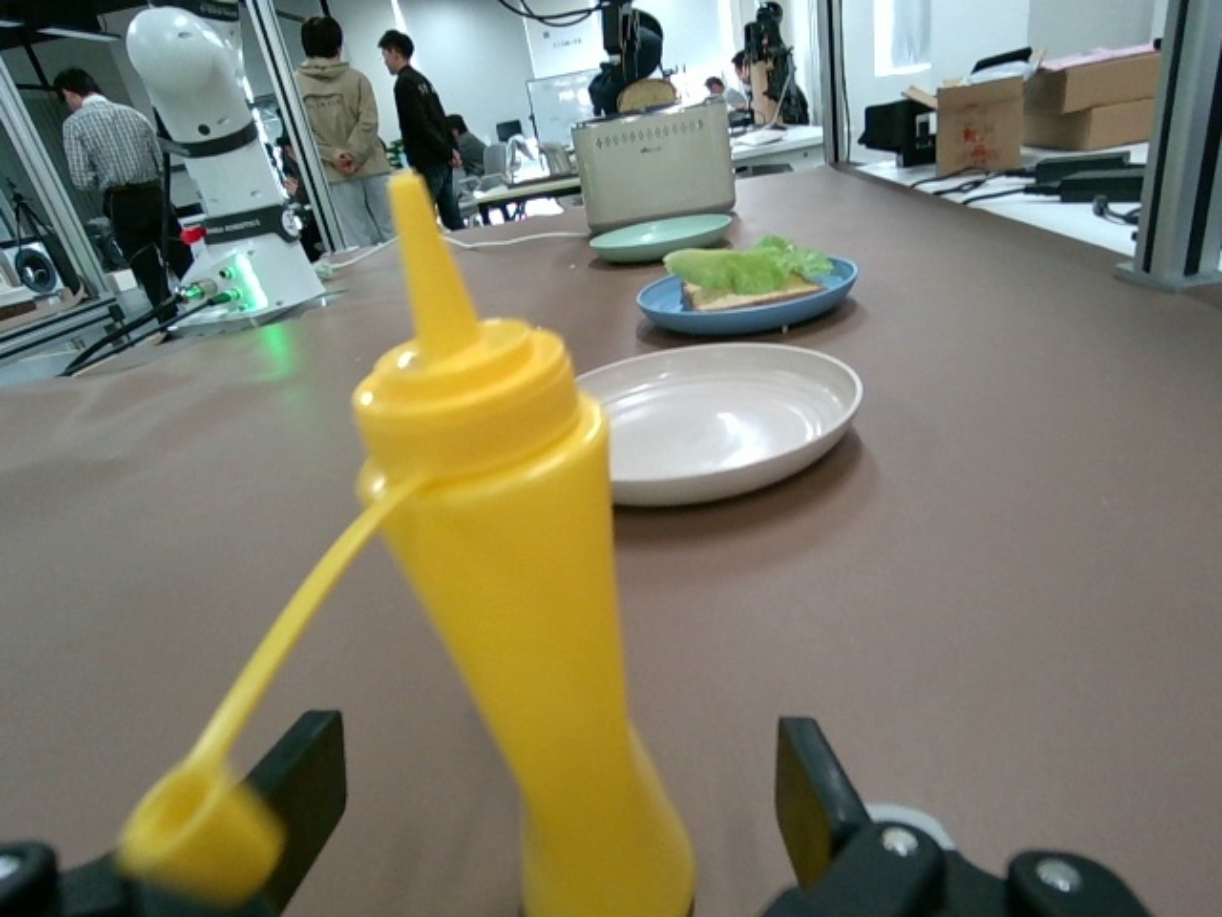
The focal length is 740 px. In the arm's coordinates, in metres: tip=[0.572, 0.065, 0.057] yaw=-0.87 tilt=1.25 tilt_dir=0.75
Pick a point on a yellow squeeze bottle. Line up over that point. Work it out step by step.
Yellow squeeze bottle: pixel (472, 411)
Where the gripper would land: (616, 904)
Error right in the image ≈ 0.005 m (measured parallel to the ground, though from here the point appears left of the landing spot)
Error up in the image ≈ -0.021 m (measured parallel to the ground, though from here the point appears above the landing spot)
Image right, in the arm's axes = (cos(yaw), sin(yaw)) = (cos(-0.87), sin(-0.87)) = (0.645, -0.764)
Image up, in the arm's axes = (-sin(yaw), cos(yaw)) = (0.764, 0.645)
Move = error right × image right + error up × image up = 0.005 × (0.645, -0.764) + (-0.021) × (0.764, 0.645) = (-0.013, -0.017) m
New position = tip + move = (0.572, 0.065) + (-0.013, -0.017) = (0.559, 0.048) m
Length of the move = √((-0.013)² + (-0.017)²) = 0.021 m
Lined up to begin with (within 0.02 m)? 0.021 ≥ 0.02, so no
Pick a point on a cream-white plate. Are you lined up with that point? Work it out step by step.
Cream-white plate: pixel (715, 421)
Where the gripper would land: (616, 904)
Error right in the image ≈ 0.066 m
Error up in the image ≈ 0.291 m
Image right, in the arm's axes = (cos(yaw), sin(yaw)) = (cos(-0.87), sin(-0.87)) = (0.645, -0.764)
Image up, in the arm's axes = (-sin(yaw), cos(yaw)) = (0.764, 0.645)
Move = error right × image right + error up × image up = 0.066 × (0.645, -0.764) + 0.291 × (0.764, 0.645) = (0.265, 0.137) m
New position = tip + move = (0.572, 0.065) + (0.265, 0.137) = (0.837, 0.202) m
Length of the move = √(0.265² + 0.137²) = 0.298 m
Lined up (within 0.02 m)? 0.298 ≥ 0.02, so no
